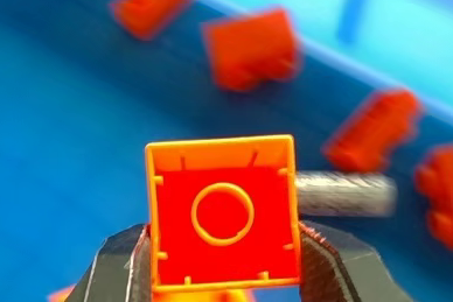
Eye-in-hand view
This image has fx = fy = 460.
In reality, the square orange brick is 1.2 in wide.
